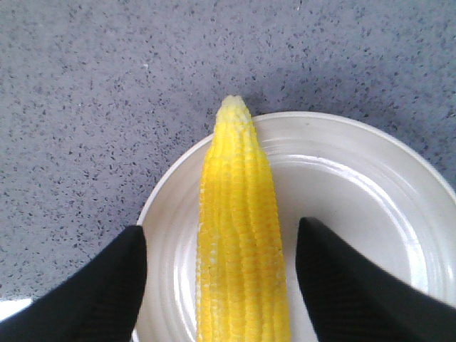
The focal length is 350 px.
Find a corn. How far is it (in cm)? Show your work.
Location: (241, 284)
Endpoints: (199, 219), (278, 219)
Apparent span = 278 − 199 = 79 px
Real span ≈ 4.1 cm
Distance from the camera = focal length × real span / apparent span = 350 × 4.1 / 79 = 18.2 cm
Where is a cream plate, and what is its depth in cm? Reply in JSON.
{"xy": [344, 174], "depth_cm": 21.3}
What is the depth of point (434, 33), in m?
0.227
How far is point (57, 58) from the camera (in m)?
0.266
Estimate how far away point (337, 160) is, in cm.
21.1
